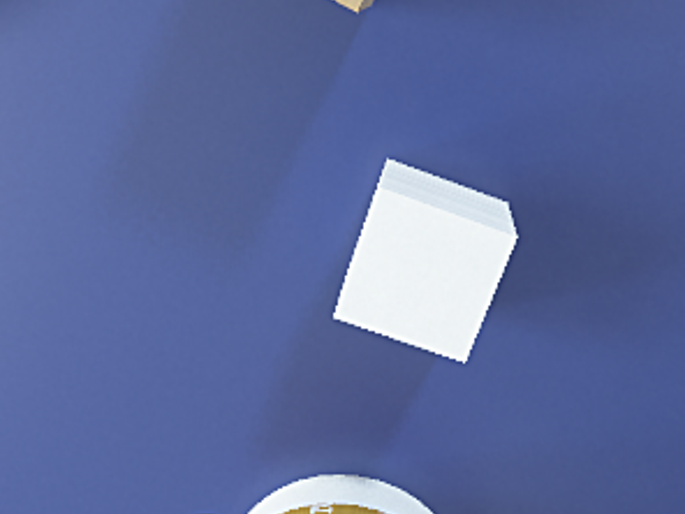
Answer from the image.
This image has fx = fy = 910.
Q: Is the cube at 426,262 out past 10 centimetres from the camera? True or false?
A: True
Q: From the camera's point of view, is the spot at 514,56 or the spot at 38,397 farther away?
A: The spot at 38,397
Q: Checking: how far is the cube at 426,262 from the spot at 369,297 in cm?
A: ~1.5 centimetres
